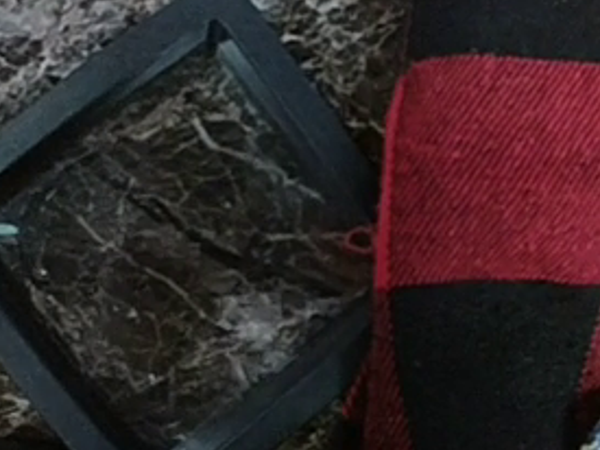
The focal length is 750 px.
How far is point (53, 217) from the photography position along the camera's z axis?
0.133 m

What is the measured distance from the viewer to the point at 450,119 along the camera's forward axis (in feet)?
0.372

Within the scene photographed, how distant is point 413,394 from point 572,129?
0.160 feet

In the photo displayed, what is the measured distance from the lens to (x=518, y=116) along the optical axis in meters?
0.113

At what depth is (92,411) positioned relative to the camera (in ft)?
0.398

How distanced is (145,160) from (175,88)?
1.4cm

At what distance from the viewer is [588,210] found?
0.113m

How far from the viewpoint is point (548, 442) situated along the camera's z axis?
0.121m

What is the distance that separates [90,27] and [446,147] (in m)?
0.071

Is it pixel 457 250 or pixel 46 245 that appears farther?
pixel 46 245

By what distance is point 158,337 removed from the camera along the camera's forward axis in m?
0.136

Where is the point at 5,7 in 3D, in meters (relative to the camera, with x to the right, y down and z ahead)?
(-0.057, -0.040, 0.133)

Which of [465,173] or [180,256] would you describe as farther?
[180,256]

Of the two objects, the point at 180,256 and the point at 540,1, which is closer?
the point at 540,1

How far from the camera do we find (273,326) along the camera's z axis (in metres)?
0.140

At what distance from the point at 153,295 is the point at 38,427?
34 mm

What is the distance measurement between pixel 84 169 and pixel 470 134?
2.74 inches

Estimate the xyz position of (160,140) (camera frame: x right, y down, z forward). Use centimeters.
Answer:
(-2.6, -1.5, 13.7)

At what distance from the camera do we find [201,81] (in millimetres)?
138

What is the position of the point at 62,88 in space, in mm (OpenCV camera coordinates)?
(-39, -21, 116)

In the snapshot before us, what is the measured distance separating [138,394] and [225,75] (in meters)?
0.061
